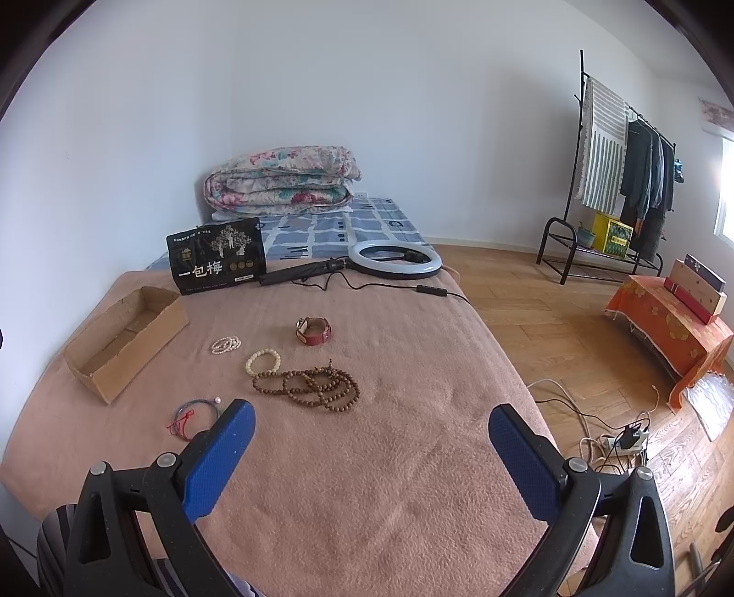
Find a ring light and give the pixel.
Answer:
[395, 260]

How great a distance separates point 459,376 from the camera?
0.405 m

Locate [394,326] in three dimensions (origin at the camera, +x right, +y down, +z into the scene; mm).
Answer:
(44, 13, 503)

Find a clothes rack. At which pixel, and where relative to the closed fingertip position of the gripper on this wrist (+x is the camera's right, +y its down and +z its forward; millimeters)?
(571, 256), offset (1256, -429, 1274)

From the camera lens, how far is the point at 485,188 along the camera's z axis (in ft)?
5.447

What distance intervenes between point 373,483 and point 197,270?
0.579 metres

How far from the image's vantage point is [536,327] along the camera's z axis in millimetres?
1102

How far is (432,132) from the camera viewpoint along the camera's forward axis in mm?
1441

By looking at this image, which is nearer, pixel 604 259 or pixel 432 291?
pixel 432 291

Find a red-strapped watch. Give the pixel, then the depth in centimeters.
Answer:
[313,329], 48.3 centimeters

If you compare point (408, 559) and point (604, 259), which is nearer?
point (408, 559)

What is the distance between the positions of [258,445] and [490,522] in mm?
277

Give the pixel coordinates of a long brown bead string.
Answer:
[308,385]

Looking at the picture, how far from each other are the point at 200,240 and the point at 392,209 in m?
1.065

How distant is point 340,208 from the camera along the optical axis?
1.279 m

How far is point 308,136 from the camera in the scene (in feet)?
4.574

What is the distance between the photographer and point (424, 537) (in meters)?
0.212

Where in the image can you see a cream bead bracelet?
[263, 361]

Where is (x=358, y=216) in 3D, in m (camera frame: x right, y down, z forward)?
(-0.055, -0.473, 1.240)

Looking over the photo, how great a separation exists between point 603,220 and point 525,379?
61.15 inches

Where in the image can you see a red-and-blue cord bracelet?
(195, 413)

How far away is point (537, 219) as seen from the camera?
1776 millimetres

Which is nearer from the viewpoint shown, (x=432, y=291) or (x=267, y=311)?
(x=267, y=311)
